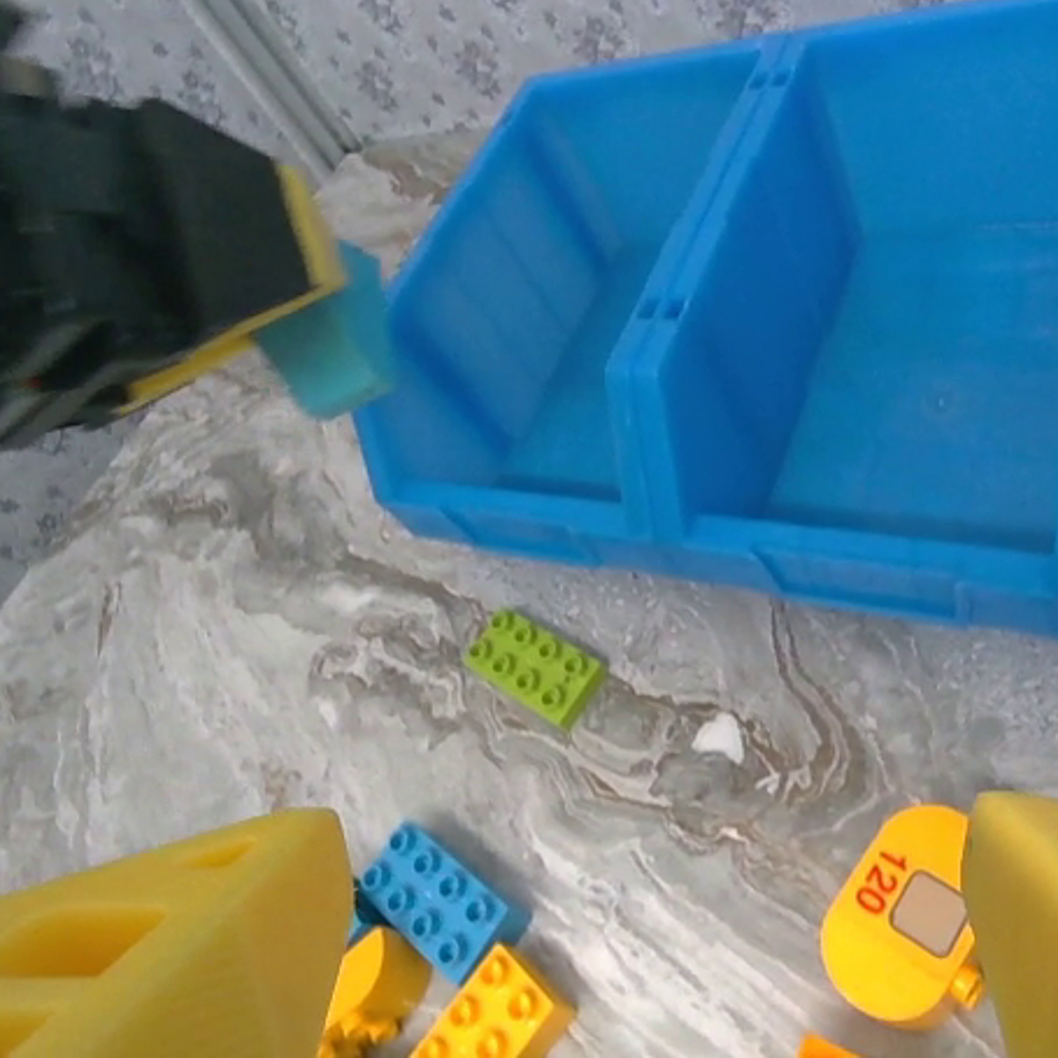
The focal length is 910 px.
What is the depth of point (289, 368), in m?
0.277
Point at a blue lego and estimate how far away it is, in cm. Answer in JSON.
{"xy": [422, 889], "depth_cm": 34.2}
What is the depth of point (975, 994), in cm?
25.9
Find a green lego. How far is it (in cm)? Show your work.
Position in the image: (519, 656)
Edge pixels: (514, 699), (553, 635)
Size in pixels = sqrt((553 - 514)**2 + (699 - 635)**2) = 75 px
Actual size ~ 3.1 cm
Depth = focal length * actual size / size in pixels = 910 * 3.1 / 75 = 37.6 cm
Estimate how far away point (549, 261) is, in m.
0.494
